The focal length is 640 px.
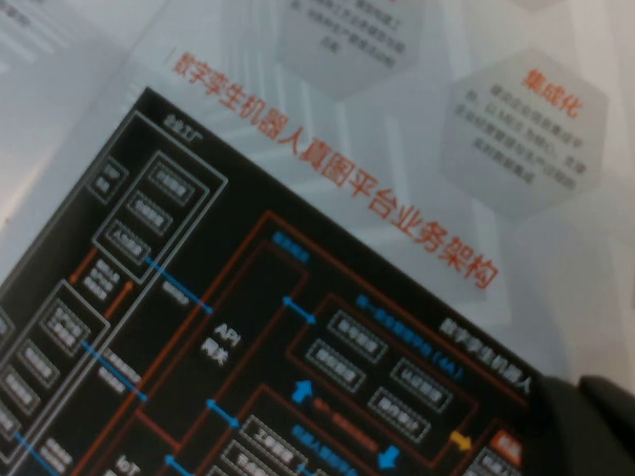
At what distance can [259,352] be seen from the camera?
14.3 centimetres

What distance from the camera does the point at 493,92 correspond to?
148mm

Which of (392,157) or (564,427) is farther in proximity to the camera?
(392,157)

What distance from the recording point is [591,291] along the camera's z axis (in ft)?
0.444

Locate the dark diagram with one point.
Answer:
(249, 347)

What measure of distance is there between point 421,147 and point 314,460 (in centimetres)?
7.4

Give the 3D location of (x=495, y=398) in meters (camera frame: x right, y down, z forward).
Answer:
(0.037, 0.034, 0.133)

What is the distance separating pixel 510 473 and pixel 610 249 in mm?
52

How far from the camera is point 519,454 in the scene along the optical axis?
0.128m

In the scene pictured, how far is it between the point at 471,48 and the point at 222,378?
0.314 ft

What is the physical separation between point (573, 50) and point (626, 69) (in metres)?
0.012

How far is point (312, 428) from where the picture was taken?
138 millimetres

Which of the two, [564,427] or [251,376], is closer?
[564,427]

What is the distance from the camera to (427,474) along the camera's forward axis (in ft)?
0.431

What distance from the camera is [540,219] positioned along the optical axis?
0.140m

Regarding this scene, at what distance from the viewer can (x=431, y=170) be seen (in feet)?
0.480

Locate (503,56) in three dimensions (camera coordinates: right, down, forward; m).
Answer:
(0.043, -0.042, 0.149)

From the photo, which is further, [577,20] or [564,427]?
[577,20]
